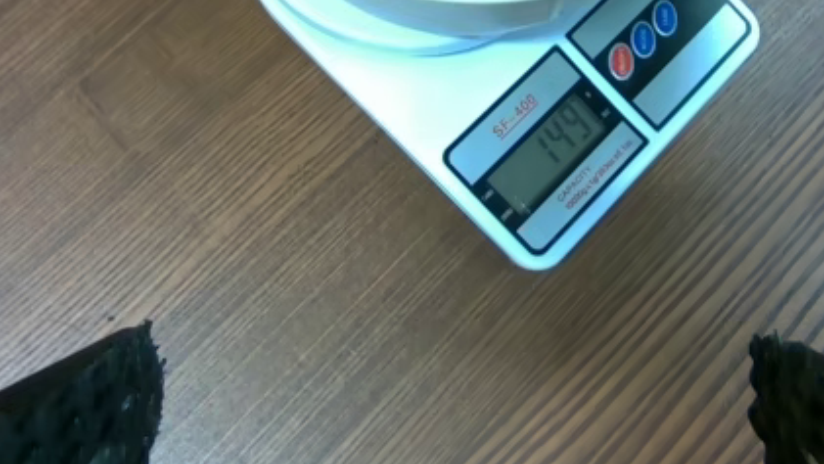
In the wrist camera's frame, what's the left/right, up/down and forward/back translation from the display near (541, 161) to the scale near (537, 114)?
left 0.1 in, up 0.7 in, forward 0.1 in
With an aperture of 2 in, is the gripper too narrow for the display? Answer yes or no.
no
